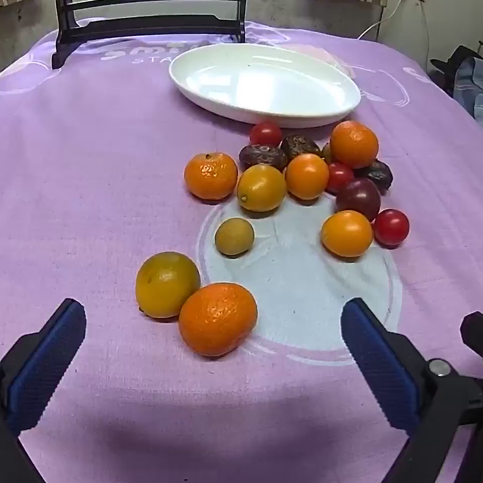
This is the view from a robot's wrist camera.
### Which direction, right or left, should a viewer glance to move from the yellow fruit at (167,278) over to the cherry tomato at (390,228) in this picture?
Right

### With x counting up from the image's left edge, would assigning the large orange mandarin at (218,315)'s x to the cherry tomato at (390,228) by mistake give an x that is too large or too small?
Too small

